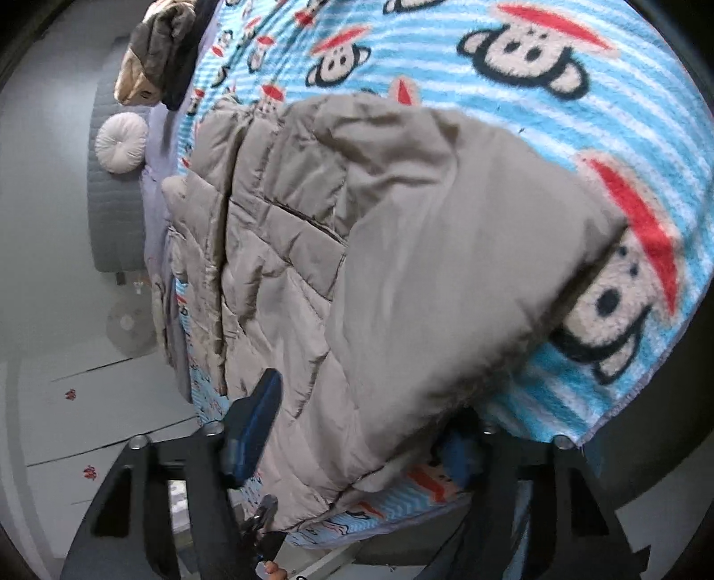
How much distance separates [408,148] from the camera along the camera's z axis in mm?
91

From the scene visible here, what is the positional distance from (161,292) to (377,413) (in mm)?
1190

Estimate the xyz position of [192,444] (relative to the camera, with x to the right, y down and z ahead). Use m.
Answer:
(-0.050, 0.043, 0.067)

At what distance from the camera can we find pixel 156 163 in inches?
36.73

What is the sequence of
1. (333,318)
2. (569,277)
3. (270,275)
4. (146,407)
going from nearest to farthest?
(569,277), (333,318), (270,275), (146,407)

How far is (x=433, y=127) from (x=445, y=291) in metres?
0.061

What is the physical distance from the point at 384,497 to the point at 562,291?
0.213 meters

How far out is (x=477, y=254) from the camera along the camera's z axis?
0.067 metres

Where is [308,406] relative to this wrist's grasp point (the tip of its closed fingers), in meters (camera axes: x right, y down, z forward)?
(-0.031, 0.034, 0.050)

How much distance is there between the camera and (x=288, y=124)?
18.1 centimetres

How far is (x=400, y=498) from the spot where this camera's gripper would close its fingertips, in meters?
0.128

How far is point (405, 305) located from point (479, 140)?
62 millimetres

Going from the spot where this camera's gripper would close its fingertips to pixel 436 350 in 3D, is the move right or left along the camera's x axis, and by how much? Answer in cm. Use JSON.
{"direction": "right", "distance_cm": 2.3}

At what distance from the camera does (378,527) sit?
21.9 cm

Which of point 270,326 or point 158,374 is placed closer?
point 270,326

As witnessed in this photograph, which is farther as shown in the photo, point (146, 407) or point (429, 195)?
point (146, 407)

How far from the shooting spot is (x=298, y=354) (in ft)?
0.593

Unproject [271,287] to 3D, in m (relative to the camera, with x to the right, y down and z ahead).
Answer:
(-0.068, -0.015, 0.226)

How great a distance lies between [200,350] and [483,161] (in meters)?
0.599

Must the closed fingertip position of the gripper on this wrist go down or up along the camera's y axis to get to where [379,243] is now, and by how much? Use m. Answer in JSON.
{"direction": "up", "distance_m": 0.061}

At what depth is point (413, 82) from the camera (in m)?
0.124

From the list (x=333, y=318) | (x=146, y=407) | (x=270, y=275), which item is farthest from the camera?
(x=146, y=407)

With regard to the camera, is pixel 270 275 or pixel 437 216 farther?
pixel 270 275

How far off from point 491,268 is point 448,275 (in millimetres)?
14

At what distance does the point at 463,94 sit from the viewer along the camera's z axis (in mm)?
99

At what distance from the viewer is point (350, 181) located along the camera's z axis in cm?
12.4

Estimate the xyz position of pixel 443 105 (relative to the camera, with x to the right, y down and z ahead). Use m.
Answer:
(0.049, -0.107, 0.112)
